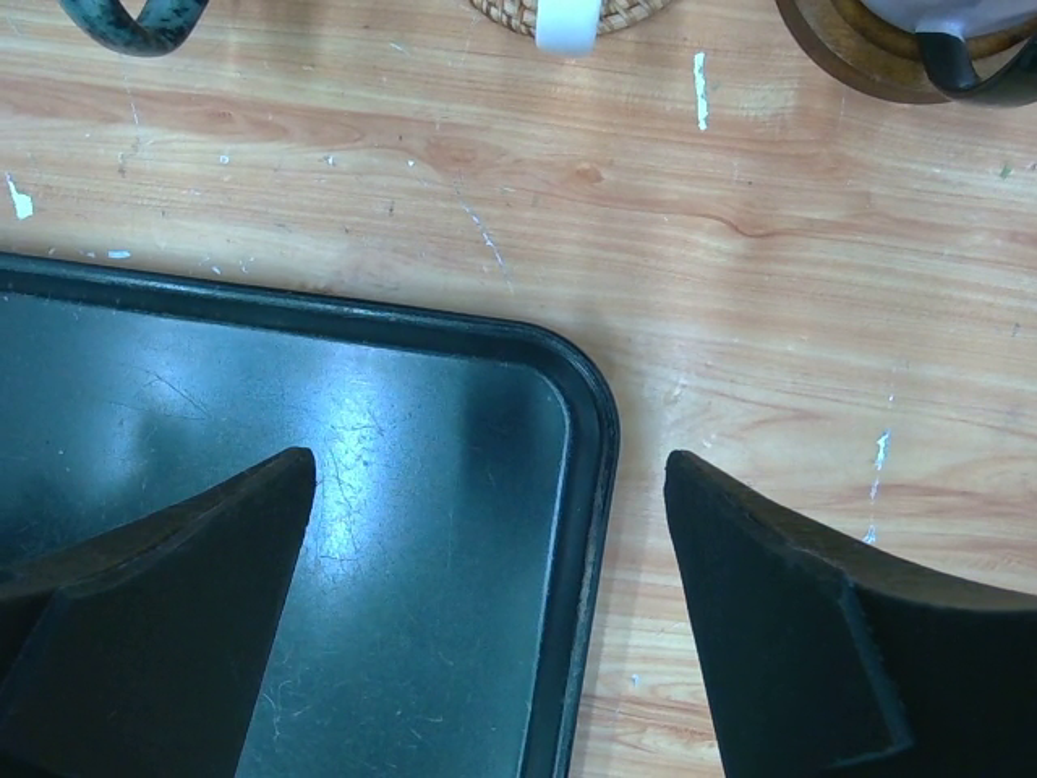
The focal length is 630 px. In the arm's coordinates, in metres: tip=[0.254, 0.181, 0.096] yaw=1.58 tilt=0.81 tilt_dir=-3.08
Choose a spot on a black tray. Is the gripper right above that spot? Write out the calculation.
Black tray: pixel (462, 433)
Where the gripper would land: (508, 425)
Error right in the picture: about -0.017 m
Error up in the picture: about -0.004 m
Picture right, in the arm's axes = (cos(yaw), sin(yaw)) = (cos(1.58), sin(1.58)) = (-0.009, 1.000)
Picture up, in the arm's axes = (-sin(yaw), cos(yaw)) = (-1.000, -0.009)
Move = error right * picture right + error up * picture up = -0.017 * (-0.009, 1.000) + (-0.004) * (-1.000, -0.009) = (0.004, -0.017) m
Target = tip + move = (0.254, 0.181) + (0.004, -0.017) = (0.258, 0.164) m
Distance to move = sqrt(0.004^2 + (-0.017)^2) = 0.017 m
Lined up (within 0.02 m)? 0.017 < 0.02, so yes
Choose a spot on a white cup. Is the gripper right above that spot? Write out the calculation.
White cup: pixel (567, 23)
Where the gripper would land: (508, 425)
Error right in the picture: about 0.019 m
Error up in the picture: about 0.103 m
Picture right, in the arm's axes = (cos(yaw), sin(yaw)) = (cos(1.58), sin(1.58)) = (-0.009, 1.000)
Picture up, in the arm's axes = (-sin(yaw), cos(yaw)) = (-1.000, -0.009)
Move = error right * picture right + error up * picture up = 0.019 * (-0.009, 1.000) + 0.103 * (-1.000, -0.009) = (-0.103, 0.018) m
Target = tip + move = (0.254, 0.181) + (-0.103, 0.018) = (0.151, 0.199) m
Distance to move = sqrt((-0.103)^2 + 0.018^2) = 0.105 m
Lined up (within 0.02 m)? 0.105 >= 0.02, so no
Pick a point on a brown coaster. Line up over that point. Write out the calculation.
Brown coaster: pixel (859, 49)
Where the gripper would land: (508, 425)
Error right in the picture: about 0.115 m
Error up in the picture: about 0.125 m
Picture right, in the arm's axes = (cos(yaw), sin(yaw)) = (cos(1.58), sin(1.58)) = (-0.009, 1.000)
Picture up, in the arm's axes = (-sin(yaw), cos(yaw)) = (-1.000, -0.009)
Move = error right * picture right + error up * picture up = 0.115 * (-0.009, 1.000) + 0.125 * (-1.000, -0.009) = (-0.126, 0.114) m
Target = tip + move = (0.254, 0.181) + (-0.126, 0.114) = (0.128, 0.295) m
Distance to move = sqrt((-0.126)^2 + 0.114^2) = 0.170 m
Lined up before moving (within 0.02 m)? 0.170 >= 0.02, so no
